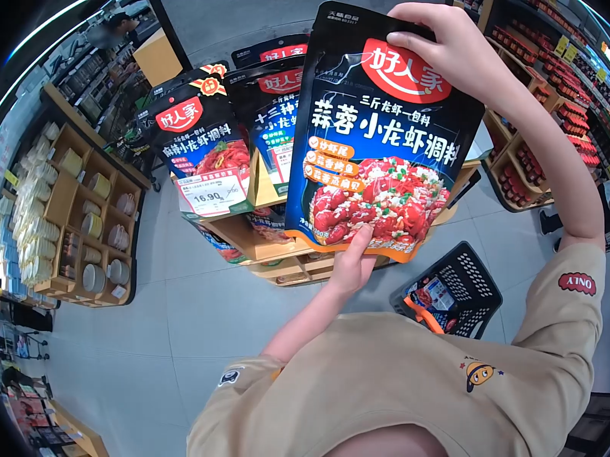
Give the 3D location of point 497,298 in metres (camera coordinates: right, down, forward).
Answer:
(0.939, 0.337, 0.824)

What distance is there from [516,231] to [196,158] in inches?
92.07

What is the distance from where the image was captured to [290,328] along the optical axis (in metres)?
0.335

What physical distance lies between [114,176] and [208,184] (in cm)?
211.9

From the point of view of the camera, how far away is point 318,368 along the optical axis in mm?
238

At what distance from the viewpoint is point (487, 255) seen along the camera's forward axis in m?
1.475

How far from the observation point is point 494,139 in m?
1.313

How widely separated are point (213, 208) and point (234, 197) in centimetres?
6.4

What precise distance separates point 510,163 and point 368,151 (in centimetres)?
197.7

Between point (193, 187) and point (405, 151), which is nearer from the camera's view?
point (405, 151)

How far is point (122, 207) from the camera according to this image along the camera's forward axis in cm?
173.3

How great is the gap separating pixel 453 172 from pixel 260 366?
14.76 inches

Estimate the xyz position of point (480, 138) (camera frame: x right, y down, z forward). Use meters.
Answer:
(0.441, -0.238, 0.440)

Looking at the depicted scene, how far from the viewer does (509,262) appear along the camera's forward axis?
1452mm

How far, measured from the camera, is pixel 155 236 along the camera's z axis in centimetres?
182.9

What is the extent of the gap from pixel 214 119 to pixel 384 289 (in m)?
1.348

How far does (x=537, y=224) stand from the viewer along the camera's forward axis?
1.378 metres

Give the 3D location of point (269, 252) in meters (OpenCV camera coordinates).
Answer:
(-0.133, 0.089, 0.876)

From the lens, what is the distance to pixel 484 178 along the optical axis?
161.8 centimetres
